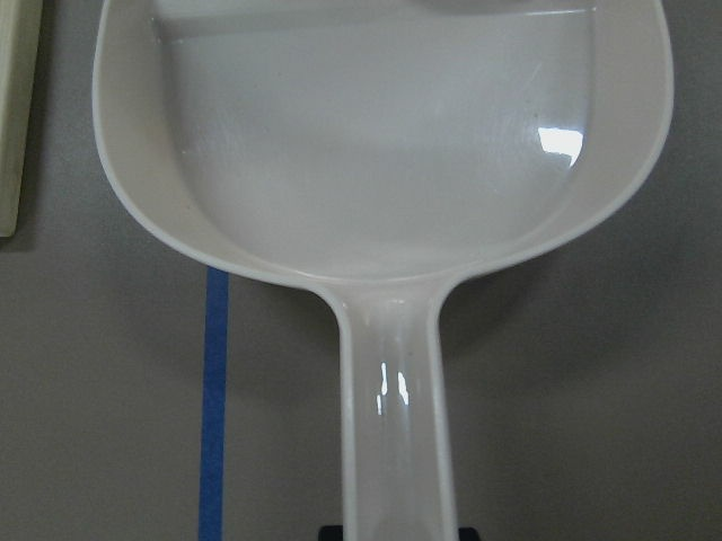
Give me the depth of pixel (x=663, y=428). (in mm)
It's 211 mm away.
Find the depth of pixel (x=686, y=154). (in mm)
Roughly 230 mm.
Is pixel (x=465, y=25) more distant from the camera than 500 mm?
nope
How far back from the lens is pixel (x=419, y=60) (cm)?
That's 24 cm.
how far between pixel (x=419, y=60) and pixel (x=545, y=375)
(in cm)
Just about 15 cm.
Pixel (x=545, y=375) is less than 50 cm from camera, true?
yep
